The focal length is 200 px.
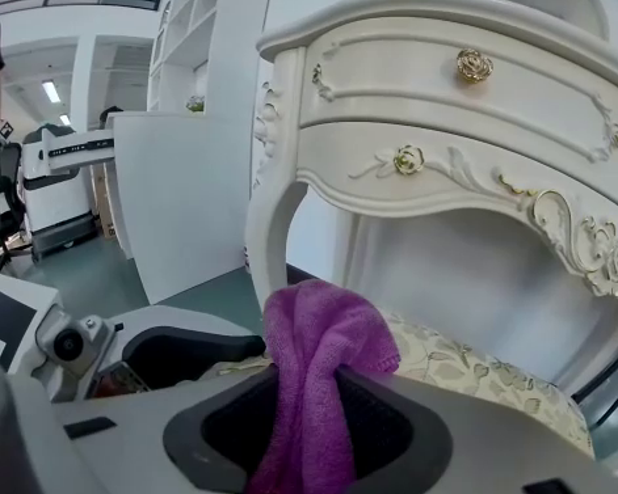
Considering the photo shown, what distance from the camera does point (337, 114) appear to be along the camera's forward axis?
200 millimetres

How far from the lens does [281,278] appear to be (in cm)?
38.8

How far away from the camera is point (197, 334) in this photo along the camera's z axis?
114 mm

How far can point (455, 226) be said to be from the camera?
20.06 inches

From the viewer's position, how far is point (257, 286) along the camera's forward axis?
0.382m

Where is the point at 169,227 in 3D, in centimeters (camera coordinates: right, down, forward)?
(-57.9, -9.3, 73.0)

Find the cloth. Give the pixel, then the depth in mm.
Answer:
[323,351], 97 mm

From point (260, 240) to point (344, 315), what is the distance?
0.252 meters

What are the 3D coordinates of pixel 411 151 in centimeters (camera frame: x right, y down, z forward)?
(9.5, -9.1, 16.7)

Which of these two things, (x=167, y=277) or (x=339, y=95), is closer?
(x=339, y=95)

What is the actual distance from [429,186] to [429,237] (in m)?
0.472

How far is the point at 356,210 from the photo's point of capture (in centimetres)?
21.8

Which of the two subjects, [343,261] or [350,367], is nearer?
[350,367]

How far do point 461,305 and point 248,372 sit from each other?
71.1cm

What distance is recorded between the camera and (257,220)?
1.085 feet

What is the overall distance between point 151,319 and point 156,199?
76.5cm

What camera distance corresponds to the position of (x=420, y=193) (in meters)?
0.179

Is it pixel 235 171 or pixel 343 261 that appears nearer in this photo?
pixel 343 261
